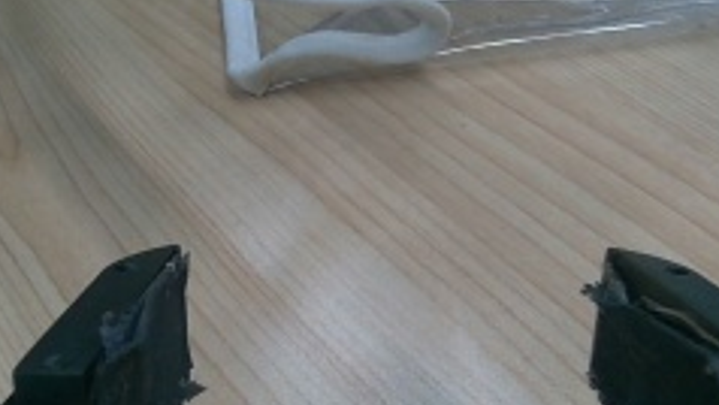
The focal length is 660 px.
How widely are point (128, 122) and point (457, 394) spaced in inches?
4.99

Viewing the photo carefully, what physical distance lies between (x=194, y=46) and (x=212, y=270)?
0.302ft

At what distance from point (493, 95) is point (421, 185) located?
0.04 meters

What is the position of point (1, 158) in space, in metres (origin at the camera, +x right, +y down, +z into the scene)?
(-0.106, -0.013, 0.191)

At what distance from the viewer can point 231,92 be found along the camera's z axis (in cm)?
20.6

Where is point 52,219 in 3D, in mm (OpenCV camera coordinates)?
(-83, 5, 175)

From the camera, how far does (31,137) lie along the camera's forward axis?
0.643ft

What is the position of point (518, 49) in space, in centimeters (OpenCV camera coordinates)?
(5.0, -4.8, 21.4)

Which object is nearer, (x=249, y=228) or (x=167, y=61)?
(x=249, y=228)

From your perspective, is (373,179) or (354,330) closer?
(354,330)

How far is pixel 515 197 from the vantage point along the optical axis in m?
0.17

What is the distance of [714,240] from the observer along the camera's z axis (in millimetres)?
163

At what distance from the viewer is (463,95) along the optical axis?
201mm

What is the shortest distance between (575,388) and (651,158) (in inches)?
2.92

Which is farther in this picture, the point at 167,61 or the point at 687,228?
the point at 167,61

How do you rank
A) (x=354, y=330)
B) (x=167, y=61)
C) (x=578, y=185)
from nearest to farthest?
(x=354, y=330) → (x=578, y=185) → (x=167, y=61)

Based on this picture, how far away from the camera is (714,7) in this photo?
224mm

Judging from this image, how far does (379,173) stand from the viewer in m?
0.18

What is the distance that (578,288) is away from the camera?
0.16m

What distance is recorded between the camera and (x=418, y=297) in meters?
0.15

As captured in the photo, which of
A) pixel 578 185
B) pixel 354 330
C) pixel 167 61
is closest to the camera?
pixel 354 330

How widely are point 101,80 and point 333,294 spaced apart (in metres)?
0.11

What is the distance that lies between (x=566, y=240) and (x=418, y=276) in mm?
38
